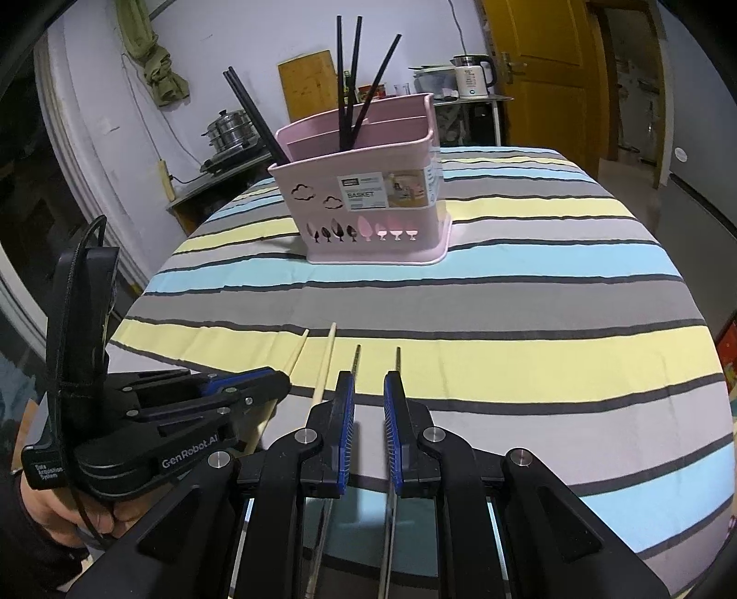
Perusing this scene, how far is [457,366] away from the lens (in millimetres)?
169

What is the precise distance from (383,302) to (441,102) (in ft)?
4.16

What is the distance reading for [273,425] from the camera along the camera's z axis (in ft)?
0.56

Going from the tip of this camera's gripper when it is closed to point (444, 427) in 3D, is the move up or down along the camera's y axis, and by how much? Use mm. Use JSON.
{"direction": "down", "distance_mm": 29}

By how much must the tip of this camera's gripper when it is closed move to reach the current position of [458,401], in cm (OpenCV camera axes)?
(5.2, 1.7, 2.5)

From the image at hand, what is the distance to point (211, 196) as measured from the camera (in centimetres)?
132.1

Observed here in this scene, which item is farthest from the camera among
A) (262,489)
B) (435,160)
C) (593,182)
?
(593,182)

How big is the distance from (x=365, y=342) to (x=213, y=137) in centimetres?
150.1

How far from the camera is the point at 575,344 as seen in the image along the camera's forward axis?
150 millimetres

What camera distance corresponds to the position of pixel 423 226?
0.23 metres

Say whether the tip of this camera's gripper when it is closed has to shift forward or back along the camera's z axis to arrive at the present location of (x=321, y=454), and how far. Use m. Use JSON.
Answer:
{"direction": "back", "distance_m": 0.055}

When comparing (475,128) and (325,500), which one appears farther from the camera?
(475,128)

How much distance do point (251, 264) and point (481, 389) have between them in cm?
28.4

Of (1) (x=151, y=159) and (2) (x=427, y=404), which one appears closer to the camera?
(2) (x=427, y=404)

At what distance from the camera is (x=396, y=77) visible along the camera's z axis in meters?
1.22

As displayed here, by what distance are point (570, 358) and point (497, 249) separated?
0.399ft

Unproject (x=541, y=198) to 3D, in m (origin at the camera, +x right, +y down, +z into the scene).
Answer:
(0.207, -0.132, 0.272)

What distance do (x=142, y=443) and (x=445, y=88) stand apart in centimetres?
168.5

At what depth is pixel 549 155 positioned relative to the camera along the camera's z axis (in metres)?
0.40

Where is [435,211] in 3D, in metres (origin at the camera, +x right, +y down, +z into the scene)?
(0.056, -0.080, 0.219)

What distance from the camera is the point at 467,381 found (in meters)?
0.16

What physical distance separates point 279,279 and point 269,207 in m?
0.22

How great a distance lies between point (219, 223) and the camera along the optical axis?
47.0 cm

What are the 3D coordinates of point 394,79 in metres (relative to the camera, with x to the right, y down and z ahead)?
(0.162, -1.319, 1.227)

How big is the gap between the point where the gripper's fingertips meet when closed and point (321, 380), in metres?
0.07

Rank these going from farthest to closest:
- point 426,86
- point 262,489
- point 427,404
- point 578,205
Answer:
1. point 426,86
2. point 578,205
3. point 427,404
4. point 262,489
